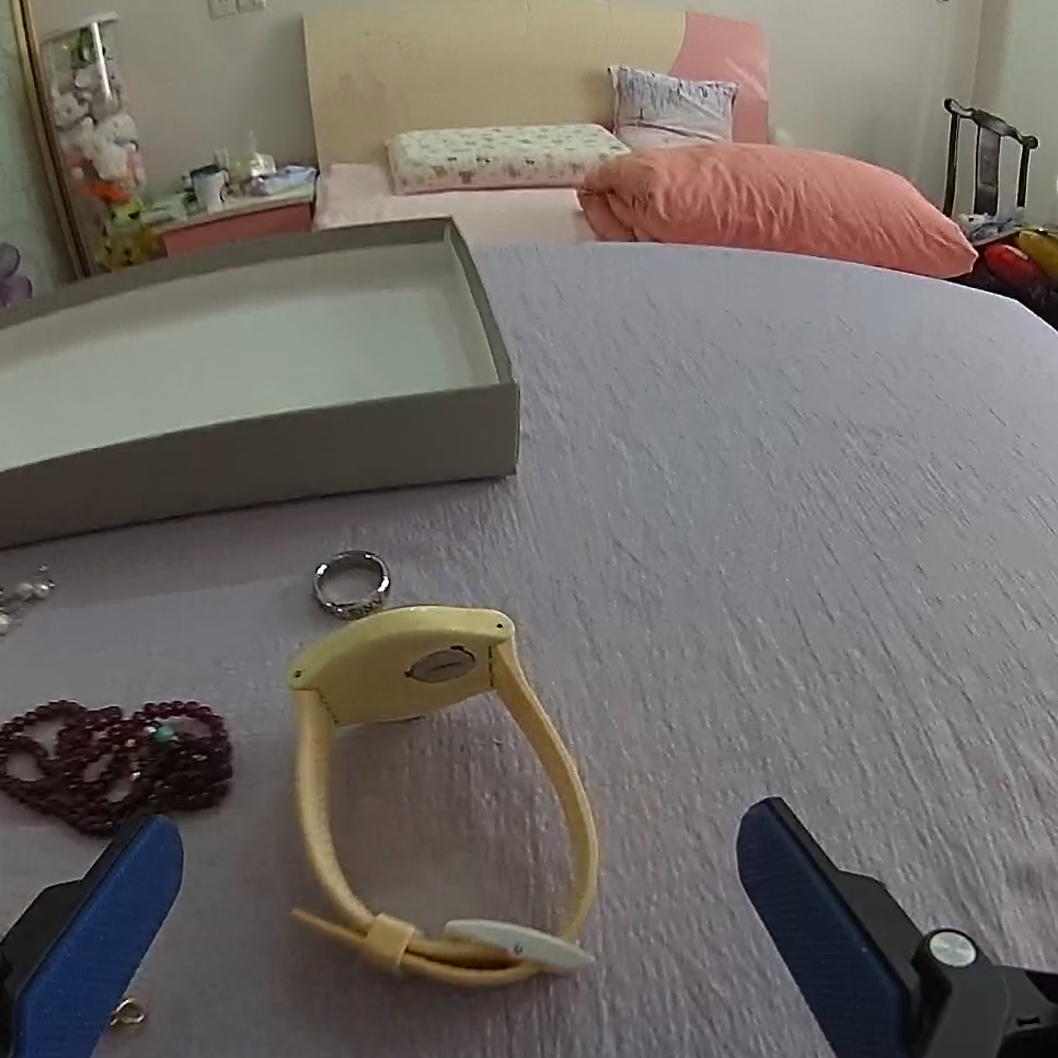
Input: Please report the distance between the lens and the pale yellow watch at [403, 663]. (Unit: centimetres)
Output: About 13.4 centimetres
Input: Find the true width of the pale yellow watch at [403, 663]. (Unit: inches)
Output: About 2.1 inches
